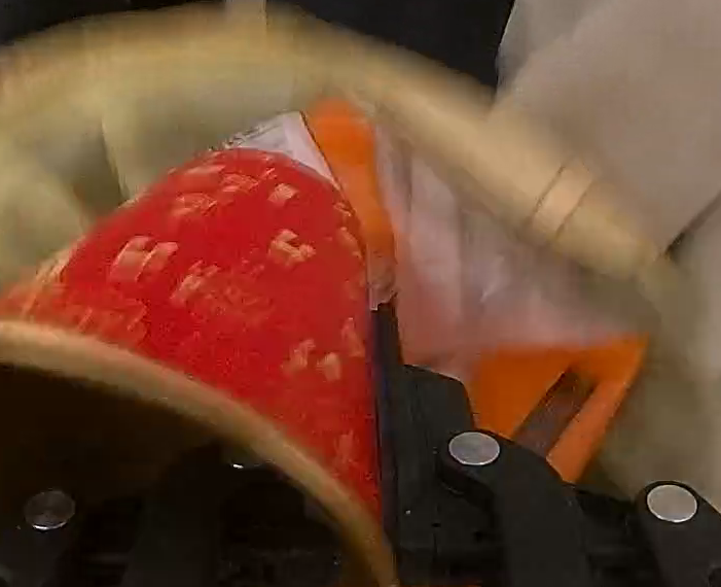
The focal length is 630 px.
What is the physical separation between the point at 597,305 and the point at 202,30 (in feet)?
0.43

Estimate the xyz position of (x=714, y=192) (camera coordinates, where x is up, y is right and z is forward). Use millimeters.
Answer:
(20, 83, 132)

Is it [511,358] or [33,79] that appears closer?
[511,358]

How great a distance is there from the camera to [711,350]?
0.441 ft

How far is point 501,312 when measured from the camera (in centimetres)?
14.4

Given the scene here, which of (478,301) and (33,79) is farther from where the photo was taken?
(33,79)

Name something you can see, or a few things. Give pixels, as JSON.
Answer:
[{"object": "red paper cup", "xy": [224, 289]}]

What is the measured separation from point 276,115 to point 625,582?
13.7 centimetres

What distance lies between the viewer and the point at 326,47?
16.5cm

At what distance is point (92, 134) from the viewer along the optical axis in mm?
156

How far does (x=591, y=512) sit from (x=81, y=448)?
3.22 inches

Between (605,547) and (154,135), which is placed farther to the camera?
(154,135)

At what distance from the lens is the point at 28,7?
0.22 meters

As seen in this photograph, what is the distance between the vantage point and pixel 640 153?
140 millimetres

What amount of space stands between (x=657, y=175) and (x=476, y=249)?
48 mm

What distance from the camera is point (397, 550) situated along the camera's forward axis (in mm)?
71

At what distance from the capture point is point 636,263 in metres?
0.14

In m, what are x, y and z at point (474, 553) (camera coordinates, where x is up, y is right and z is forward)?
(-0.031, 0.013, 0.070)
